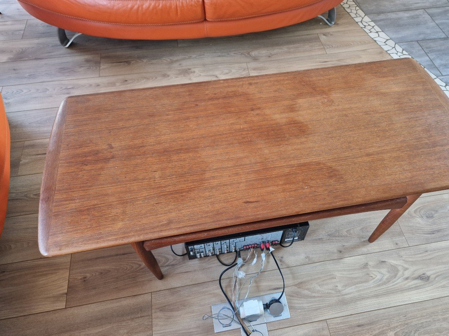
Ignore everything else; how wide is the tapered wooden leg near 392,218 in meters? Answer in JSON.
=> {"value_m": 0.04}
Report the depth value at the teak coffee table. Answer in meters. Answer in JSON.
=> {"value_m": 1.36}
Between the teak coffee table near 248,156 and the tapered wooden leg near 392,218, how far is it in meters? Answer in JSON.
=> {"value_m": 0.62}
depth from camera for the tapered wooden leg near 392,218
Answer in meters. Answer in JSON.
=> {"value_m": 1.56}
